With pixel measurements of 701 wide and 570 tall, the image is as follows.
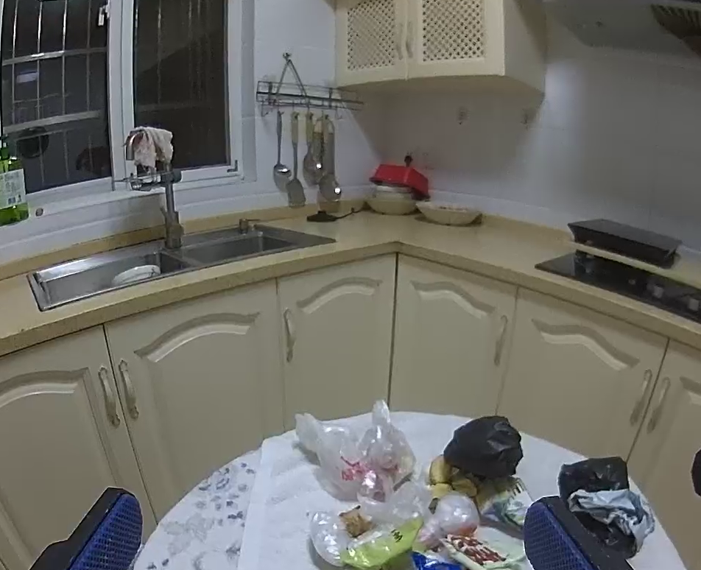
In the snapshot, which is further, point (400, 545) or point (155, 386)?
point (155, 386)

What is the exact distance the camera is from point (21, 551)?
701mm

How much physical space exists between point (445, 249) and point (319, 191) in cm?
65.3

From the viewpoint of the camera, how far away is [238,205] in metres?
1.52

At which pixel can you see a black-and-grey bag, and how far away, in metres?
(606, 503), 0.325 metres

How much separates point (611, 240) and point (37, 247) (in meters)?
1.44

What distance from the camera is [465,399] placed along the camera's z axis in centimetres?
120.5

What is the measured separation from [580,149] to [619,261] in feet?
1.86

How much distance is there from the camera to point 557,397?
1.00 meters

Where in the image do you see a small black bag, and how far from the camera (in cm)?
[484, 445], 41.8 cm

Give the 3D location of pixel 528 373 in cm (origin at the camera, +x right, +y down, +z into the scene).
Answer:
(42.5, 19.7, 105.1)

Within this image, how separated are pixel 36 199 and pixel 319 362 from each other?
36.83 inches

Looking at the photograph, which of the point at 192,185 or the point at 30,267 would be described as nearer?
the point at 30,267

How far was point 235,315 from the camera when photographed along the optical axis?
98.2 cm

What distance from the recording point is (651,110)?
112.6cm

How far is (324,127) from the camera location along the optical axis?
1661 mm

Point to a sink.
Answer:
(175, 264)

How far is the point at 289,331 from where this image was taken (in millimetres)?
1091

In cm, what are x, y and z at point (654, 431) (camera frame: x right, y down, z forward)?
(65.9, 28.3, 81.8)

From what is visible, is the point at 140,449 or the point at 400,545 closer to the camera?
the point at 400,545
